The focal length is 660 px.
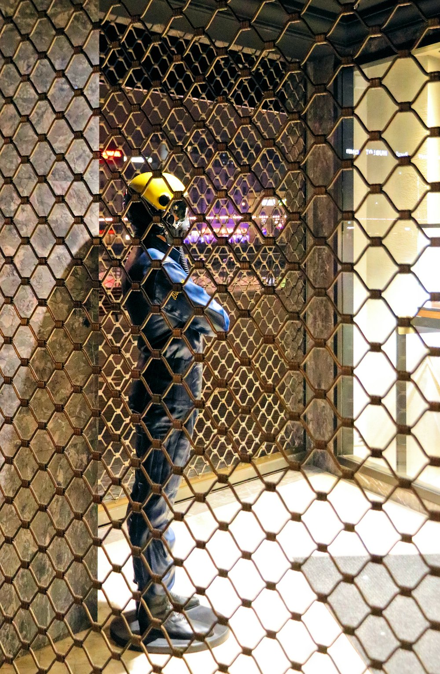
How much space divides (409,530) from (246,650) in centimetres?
230

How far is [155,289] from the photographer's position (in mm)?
2119

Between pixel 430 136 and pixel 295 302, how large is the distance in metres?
3.24

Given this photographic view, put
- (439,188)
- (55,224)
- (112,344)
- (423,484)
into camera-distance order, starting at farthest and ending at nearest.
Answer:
(423,484), (55,224), (112,344), (439,188)

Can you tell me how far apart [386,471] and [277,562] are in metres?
1.05

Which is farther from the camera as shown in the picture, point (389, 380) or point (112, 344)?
point (389, 380)

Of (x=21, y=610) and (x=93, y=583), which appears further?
(x=21, y=610)

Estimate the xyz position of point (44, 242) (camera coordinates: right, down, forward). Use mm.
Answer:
(-613, -328, 2316)

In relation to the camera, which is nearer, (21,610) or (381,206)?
(21,610)

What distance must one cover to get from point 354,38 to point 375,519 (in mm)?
2743

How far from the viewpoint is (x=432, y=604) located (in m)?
2.79

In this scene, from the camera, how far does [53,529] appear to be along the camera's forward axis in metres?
2.46

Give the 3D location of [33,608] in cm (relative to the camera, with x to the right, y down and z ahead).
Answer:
(-67, 98, 239)

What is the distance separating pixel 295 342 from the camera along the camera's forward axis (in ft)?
14.7

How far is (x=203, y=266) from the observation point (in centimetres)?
152

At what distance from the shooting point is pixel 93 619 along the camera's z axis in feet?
8.38

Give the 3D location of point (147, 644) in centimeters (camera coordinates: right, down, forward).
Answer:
(-26, 112, 241)

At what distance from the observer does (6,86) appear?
6.95 feet

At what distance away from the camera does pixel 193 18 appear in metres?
3.31

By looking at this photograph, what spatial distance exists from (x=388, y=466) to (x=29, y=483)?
1138 mm

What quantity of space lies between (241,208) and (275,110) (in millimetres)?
741

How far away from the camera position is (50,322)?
2.35 metres

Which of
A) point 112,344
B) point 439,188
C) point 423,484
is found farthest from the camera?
point 423,484
